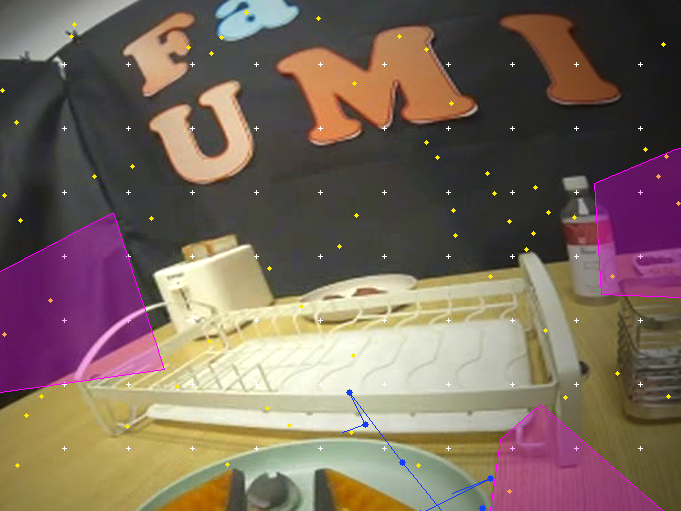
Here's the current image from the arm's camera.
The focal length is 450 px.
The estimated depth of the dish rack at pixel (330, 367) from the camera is 19 in.
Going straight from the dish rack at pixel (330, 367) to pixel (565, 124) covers 26 in.
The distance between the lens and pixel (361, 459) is 11 in.
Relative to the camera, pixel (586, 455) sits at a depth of 10 in.
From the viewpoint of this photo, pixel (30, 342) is 35 in away.
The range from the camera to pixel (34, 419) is 20 in.
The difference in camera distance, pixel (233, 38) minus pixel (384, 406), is 24 in.
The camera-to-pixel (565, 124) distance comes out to 28 in.
